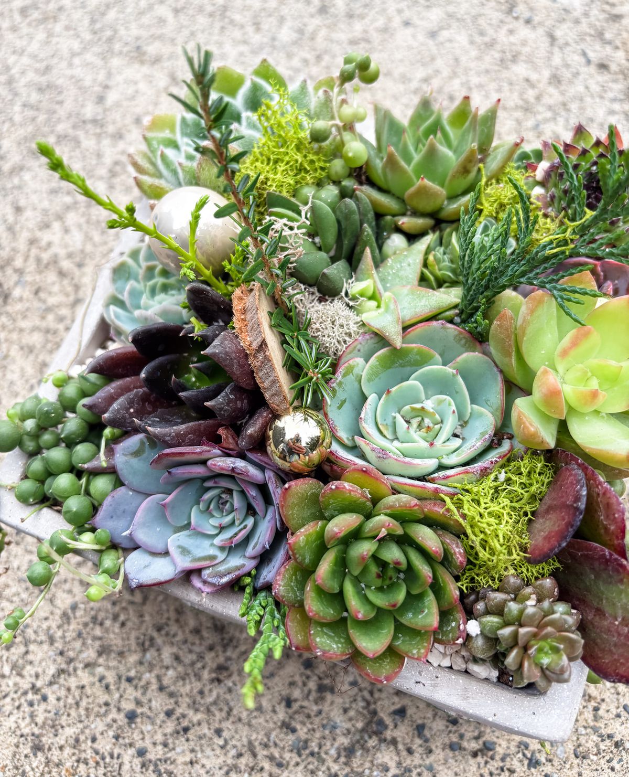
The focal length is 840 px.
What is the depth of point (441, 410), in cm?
31.9
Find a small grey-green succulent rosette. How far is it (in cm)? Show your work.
Pixel: (143, 294)
Opposite edges: (125, 342), (152, 252)
Span in pixels = √((152 − 125)² + (342 − 252)²) = 94 px
True span ≈ 4.1 cm
Distance = focal length × true span ÷ span in pixels = 840 × 4.1 ÷ 94 = 36.6 cm
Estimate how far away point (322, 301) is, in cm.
34.5
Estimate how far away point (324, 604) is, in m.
0.294
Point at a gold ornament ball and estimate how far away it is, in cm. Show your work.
Pixel: (298, 439)
Opposite edges: (277, 465), (320, 413)
Span in pixels = √((320 − 277)² + (465 − 413)²) = 67 px
True span ≈ 2.5 cm
Distance = focal length × true span ÷ span in pixels = 840 × 2.5 ÷ 67 = 31.3 cm
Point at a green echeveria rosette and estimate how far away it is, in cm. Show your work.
Pixel: (368, 573)
Opposite edges: (306, 479), (422, 659)
Span in pixels = √((422 − 306)² + (659 − 479)²) = 214 px
True span ≈ 7.6 cm
Distance = focal length × true span ÷ span in pixels = 840 × 7.6 ÷ 214 = 29.8 cm
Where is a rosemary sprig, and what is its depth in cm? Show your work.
Pixel: (255, 232)
Opposite edges: (186, 52), (317, 394)
Span in pixels = √((317 − 186)² + (394 − 52)²) = 366 px
True span ≈ 13.3 cm
Distance = focal length × true span ÷ span in pixels = 840 × 13.3 ÷ 366 = 30.5 cm
